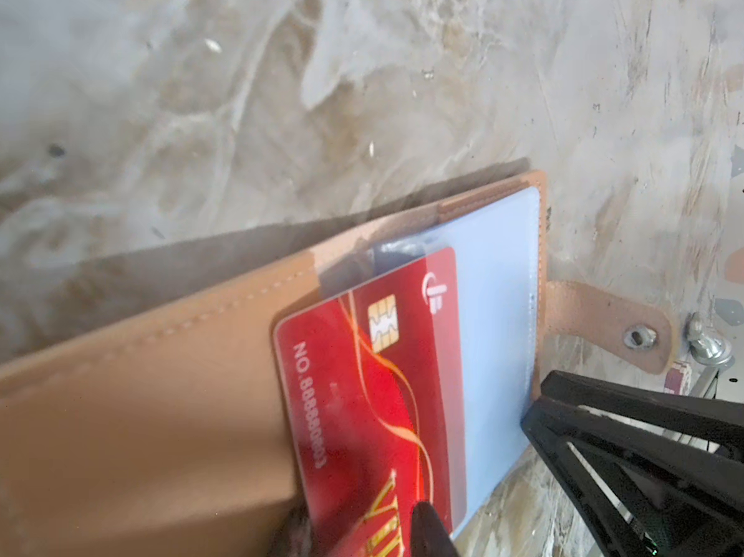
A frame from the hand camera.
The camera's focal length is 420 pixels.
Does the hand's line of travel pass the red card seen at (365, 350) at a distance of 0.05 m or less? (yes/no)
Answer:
Yes
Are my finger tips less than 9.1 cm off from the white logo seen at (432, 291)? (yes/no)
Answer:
Yes
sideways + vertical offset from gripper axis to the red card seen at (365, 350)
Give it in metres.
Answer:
right: 0.001; up: 0.035
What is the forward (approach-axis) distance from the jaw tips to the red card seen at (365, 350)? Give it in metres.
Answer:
0.015
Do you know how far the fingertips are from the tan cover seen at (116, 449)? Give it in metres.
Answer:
0.056
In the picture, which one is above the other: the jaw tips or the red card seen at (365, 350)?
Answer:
The red card seen at (365, 350)
